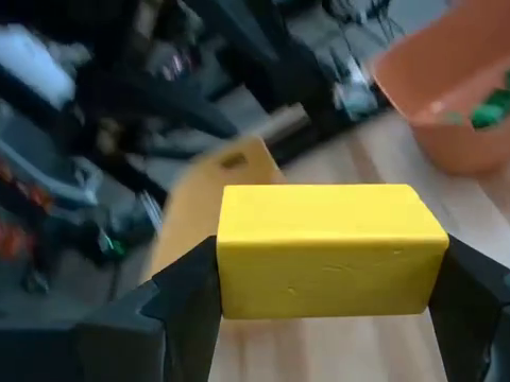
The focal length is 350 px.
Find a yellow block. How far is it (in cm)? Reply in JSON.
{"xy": [330, 249], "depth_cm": 8.9}
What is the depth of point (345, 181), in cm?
54.2
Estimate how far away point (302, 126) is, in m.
0.678
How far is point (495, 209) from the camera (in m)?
0.382
